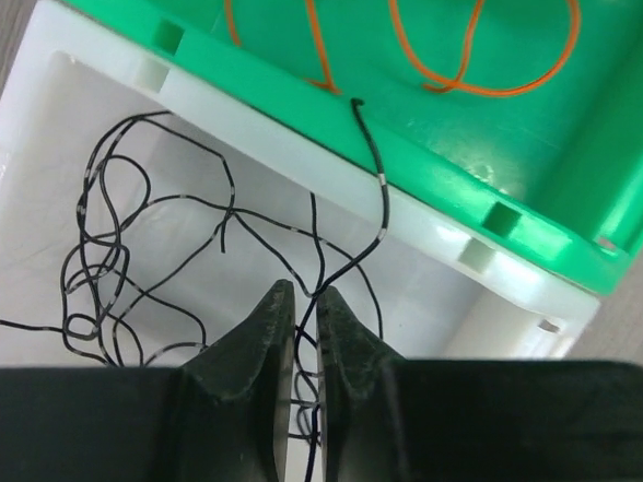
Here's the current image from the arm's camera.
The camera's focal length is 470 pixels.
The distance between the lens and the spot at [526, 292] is 11.2 cm.
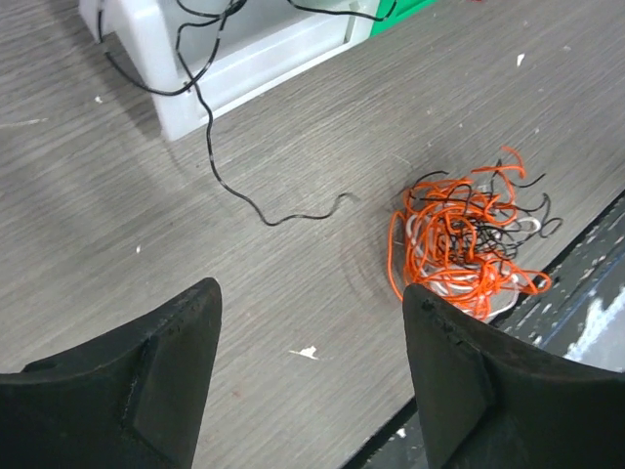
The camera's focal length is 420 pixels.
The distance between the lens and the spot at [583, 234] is 42.9 cm.
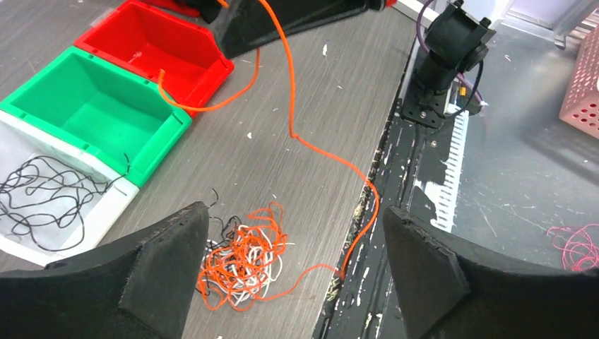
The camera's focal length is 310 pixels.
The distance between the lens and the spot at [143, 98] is 42.9 cm.
